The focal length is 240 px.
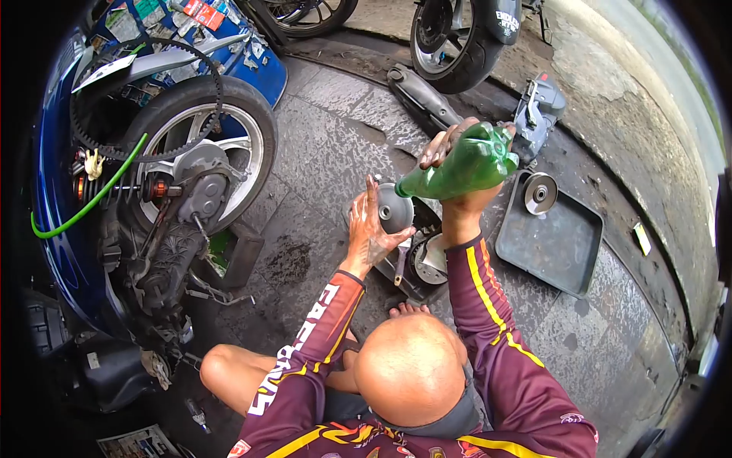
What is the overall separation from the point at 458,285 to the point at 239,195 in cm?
64.0

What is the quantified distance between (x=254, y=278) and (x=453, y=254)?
0.703m

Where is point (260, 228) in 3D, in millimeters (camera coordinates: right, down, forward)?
(-413, 1, 757)

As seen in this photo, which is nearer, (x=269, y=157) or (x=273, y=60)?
(x=269, y=157)

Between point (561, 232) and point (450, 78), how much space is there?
554 millimetres

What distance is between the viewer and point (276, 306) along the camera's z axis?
0.702 metres

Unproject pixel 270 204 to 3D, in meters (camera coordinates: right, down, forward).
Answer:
(-0.371, -0.082, 0.759)

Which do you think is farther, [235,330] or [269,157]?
[235,330]

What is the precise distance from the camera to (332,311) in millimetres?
376

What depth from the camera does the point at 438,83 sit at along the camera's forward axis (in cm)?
58.9

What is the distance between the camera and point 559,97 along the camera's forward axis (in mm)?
547

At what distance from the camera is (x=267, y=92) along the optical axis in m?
0.748

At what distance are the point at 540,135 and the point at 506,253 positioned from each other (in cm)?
37.0

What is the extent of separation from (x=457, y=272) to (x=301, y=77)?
0.985m

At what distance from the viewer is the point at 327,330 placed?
36.0 centimetres

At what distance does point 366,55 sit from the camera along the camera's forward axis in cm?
81.3

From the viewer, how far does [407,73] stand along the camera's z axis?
24.79 inches

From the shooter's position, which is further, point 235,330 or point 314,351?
point 235,330

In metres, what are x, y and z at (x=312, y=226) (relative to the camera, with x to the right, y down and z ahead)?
(-0.202, -0.005, 0.712)

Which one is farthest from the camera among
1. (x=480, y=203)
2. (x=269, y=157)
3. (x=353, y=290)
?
(x=269, y=157)

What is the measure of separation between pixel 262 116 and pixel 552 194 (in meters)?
0.796

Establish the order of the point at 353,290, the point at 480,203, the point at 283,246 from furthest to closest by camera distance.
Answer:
the point at 283,246
the point at 353,290
the point at 480,203

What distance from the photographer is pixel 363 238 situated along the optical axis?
41.2 cm
